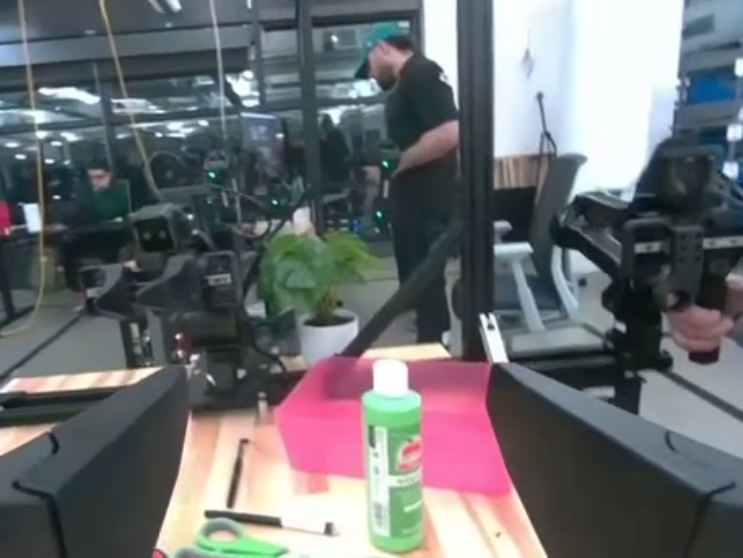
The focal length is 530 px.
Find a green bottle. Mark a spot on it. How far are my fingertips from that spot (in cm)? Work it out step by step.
Where the fingertips would meet: at (348, 390), depth ≈ 11.0 cm
Green bottle: at (391, 404), depth ≈ 43.4 cm
Ahead = object depth - fingertip depth = 43.4 - 11.0 = 32.4 cm
Right of the fingertips ≈ 6.5 cm
Down from the fingertips ≈ 6.8 cm
Total distance = sqrt(ahead^2 + right^2 + down^2) = sqrt(32.4^2 + 6.5^2 + 6.8^2) = 33.7 cm
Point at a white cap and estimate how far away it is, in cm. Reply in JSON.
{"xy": [387, 368], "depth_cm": 43.9}
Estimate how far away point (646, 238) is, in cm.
61.0
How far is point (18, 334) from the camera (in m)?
4.297
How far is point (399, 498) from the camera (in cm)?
44.4
